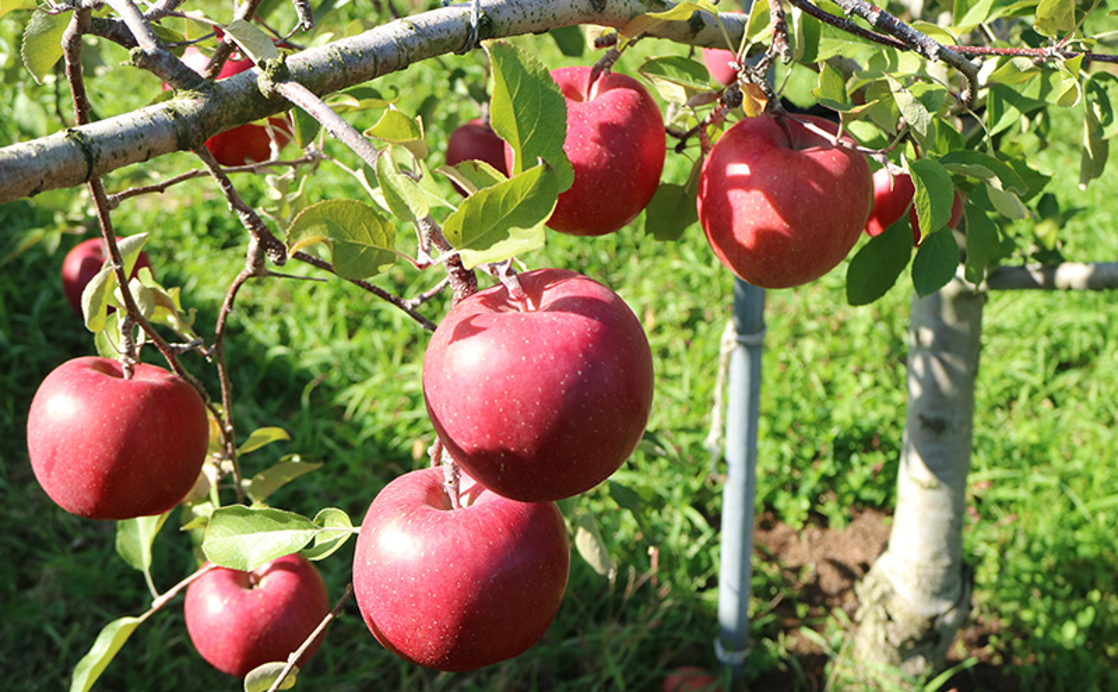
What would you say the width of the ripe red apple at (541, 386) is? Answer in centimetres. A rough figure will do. 9
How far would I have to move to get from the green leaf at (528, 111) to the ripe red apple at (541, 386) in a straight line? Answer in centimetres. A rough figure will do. 11
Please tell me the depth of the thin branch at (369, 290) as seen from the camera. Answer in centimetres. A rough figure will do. 73
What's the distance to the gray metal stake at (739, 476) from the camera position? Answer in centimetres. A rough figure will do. 125
